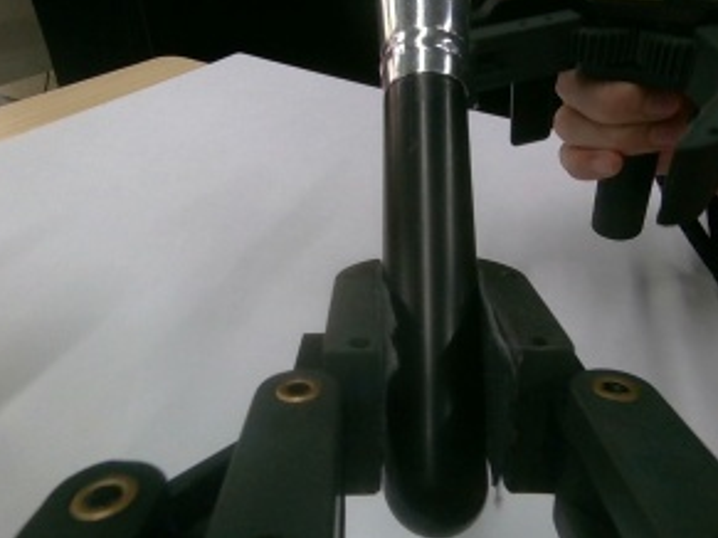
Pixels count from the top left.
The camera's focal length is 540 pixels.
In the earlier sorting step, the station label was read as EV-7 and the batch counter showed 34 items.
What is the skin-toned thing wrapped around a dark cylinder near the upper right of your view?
It is a person's hand with its fingers curled.
If you measured from the camera, how much farther would the spot at column 292, row 57 be than the spot at column 294, row 336? Roughly is fine.
0.89 m
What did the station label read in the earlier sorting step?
The station label read EV-7.
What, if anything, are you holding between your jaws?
I am holding a glossy black handle with a rounded end and a shiny silver metal collar.
distance camera the brush at column 430, row 285
Roughly is fine.
0.08 m
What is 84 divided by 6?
It is 14.
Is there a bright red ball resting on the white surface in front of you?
No, there is no red ball on the white surface.
